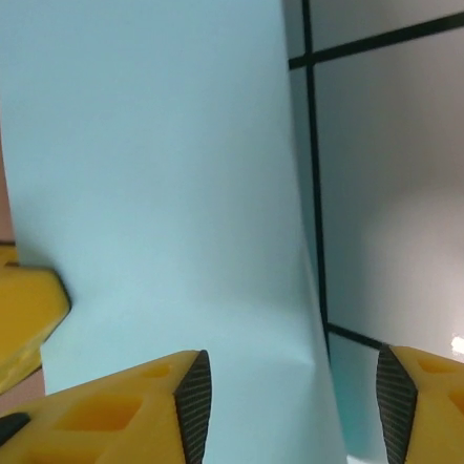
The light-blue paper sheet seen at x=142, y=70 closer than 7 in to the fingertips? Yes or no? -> Yes
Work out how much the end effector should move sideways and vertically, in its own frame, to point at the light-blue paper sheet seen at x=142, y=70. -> Left: 1.9 in, up: 2.2 in
